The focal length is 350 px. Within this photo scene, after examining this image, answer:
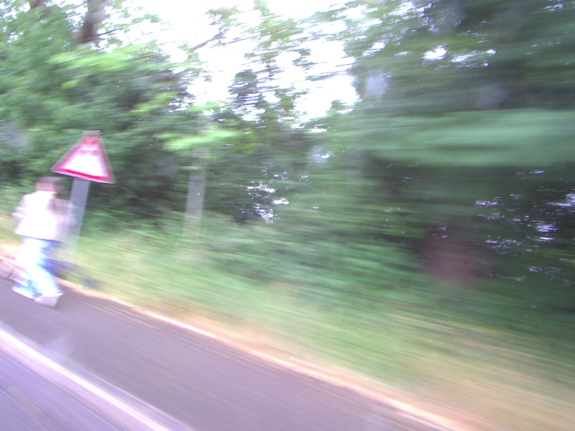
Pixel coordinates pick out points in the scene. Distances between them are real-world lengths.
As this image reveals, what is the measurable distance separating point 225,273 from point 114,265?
1.89m

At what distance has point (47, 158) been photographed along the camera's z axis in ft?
26.8

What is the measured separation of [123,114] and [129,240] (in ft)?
10.7

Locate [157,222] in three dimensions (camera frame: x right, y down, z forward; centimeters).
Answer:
(-344, 19, 928)

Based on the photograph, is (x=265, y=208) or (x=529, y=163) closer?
(x=529, y=163)

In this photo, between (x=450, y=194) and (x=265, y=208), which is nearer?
(x=450, y=194)

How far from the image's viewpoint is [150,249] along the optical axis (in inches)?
285

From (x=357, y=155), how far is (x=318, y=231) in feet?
4.37

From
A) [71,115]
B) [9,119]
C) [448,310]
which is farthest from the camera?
[9,119]

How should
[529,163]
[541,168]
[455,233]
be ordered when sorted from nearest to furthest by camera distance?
[529,163] → [541,168] → [455,233]

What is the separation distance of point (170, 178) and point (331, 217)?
5228 millimetres

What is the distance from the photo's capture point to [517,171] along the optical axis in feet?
7.52

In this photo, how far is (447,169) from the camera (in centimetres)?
312

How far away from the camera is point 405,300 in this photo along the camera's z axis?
14.4ft

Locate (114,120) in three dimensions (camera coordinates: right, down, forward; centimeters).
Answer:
(-394, -209, 804)

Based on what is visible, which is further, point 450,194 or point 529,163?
point 450,194

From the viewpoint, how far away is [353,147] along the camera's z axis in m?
4.97

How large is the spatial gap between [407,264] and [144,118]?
621 centimetres

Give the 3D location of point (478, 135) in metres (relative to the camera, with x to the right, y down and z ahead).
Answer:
(1.49, -0.60, 2.81)

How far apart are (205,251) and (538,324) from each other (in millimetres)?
5243

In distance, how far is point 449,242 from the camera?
16.6ft

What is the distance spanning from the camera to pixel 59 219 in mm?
4494

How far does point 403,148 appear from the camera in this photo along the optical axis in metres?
3.29
